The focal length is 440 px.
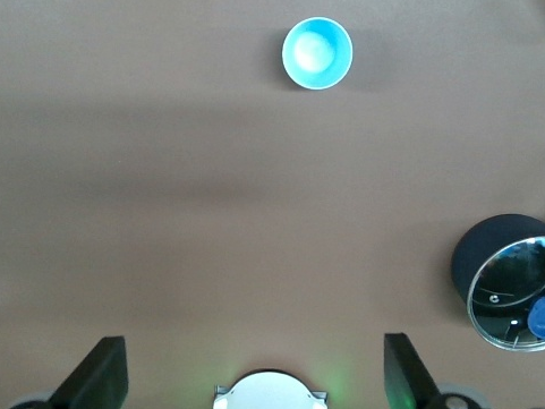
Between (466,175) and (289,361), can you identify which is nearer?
(466,175)

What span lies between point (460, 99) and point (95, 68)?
1.553 feet

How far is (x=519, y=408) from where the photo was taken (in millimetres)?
729

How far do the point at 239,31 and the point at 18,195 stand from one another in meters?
0.394

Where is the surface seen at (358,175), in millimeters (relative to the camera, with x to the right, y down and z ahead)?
(118, -41, 596)

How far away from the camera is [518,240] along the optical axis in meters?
0.528

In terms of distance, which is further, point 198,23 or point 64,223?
point 64,223

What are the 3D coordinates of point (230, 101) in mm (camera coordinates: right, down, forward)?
(-55, -135, 570)

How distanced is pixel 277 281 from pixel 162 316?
191mm

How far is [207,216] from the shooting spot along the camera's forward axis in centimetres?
63.2

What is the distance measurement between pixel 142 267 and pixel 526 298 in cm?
55.2

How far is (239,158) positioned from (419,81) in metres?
0.256

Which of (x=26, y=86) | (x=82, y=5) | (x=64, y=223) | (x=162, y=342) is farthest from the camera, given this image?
(x=162, y=342)

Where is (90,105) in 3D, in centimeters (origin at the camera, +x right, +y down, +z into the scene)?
(-24.2, -13.1, 58.1)

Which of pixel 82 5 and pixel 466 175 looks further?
pixel 466 175

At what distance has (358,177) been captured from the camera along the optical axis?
0.598 meters

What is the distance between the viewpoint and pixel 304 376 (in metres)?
0.728

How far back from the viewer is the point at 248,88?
1.847 feet

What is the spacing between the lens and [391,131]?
1.876 ft

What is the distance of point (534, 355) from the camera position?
68.8cm

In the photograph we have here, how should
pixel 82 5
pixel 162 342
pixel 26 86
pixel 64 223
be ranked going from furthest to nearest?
pixel 162 342 > pixel 64 223 > pixel 26 86 > pixel 82 5

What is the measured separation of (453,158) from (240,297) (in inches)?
14.54

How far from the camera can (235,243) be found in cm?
64.5
